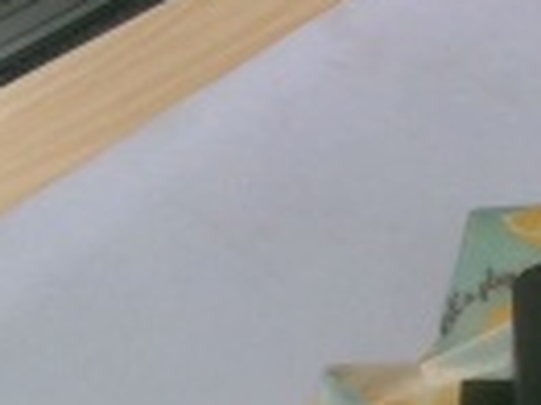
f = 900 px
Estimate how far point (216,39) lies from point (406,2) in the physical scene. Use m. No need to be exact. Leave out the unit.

0.10

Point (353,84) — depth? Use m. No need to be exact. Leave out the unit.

0.46

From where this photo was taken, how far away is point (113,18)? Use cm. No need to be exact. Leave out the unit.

136

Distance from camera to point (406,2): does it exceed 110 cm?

No.

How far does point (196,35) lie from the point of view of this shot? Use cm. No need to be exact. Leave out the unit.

49

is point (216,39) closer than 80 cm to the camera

Yes.

